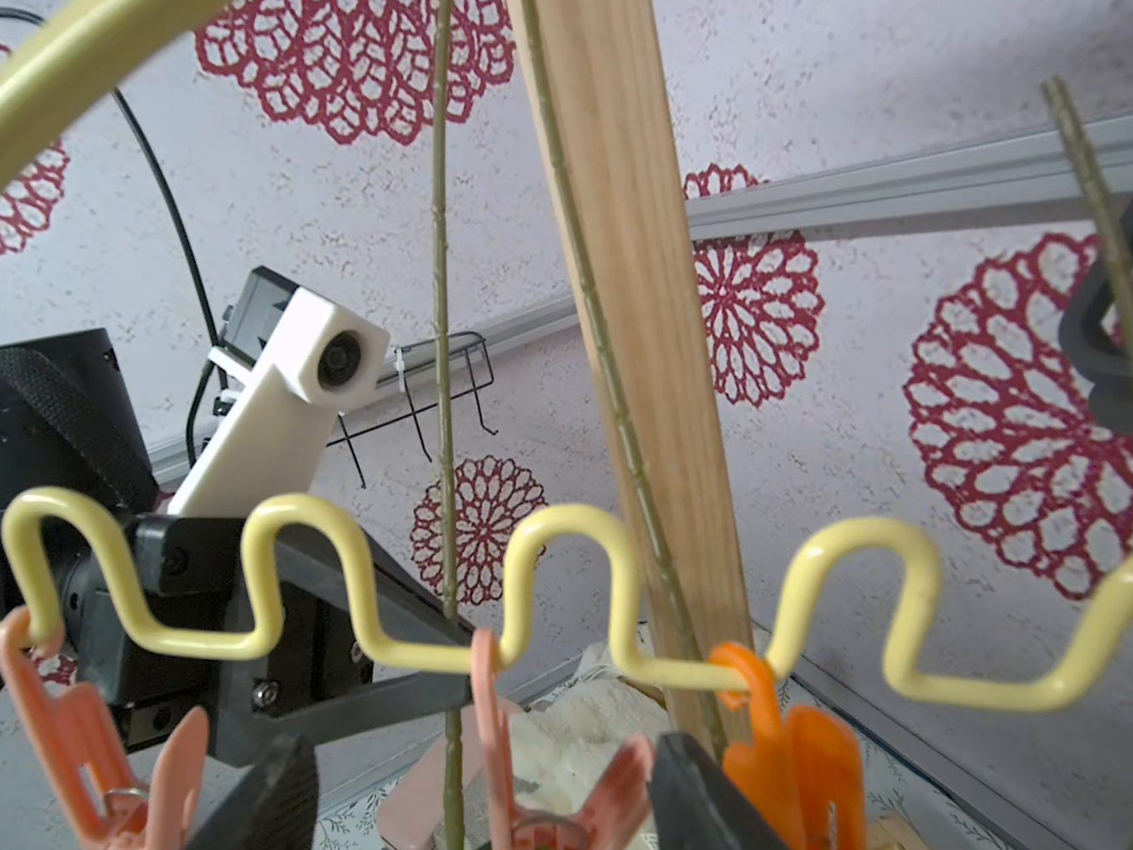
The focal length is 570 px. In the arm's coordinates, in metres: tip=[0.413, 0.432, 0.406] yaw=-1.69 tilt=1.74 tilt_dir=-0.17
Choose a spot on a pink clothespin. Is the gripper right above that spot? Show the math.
Pink clothespin: pixel (543, 836)
Going straight down, the gripper lands at: (487, 768)
Offset right in the image: about 0.003 m
Offset up in the image: about 0.014 m, ignoring height (the point only appears below the landing spot because of the viewpoint)
Image right, in the arm's axes = (cos(yaw), sin(yaw)) = (cos(-1.69), sin(-1.69)) = (-0.119, -0.993)
Image up, in the arm's axes = (-sin(yaw), cos(yaw)) = (0.993, -0.119)
Move = offset right * image right + offset up * image up = 0.003 * (-0.119, -0.993) + 0.014 * (0.993, -0.119) = (0.014, -0.005) m
New position = tip + move = (0.413, 0.432) + (0.014, -0.005) = (0.427, 0.427) m
Length of the move = sqrt(0.014^2 + (-0.005)^2) = 0.015 m
Lined up (within 0.02 m)? 0.015 < 0.02, so yes
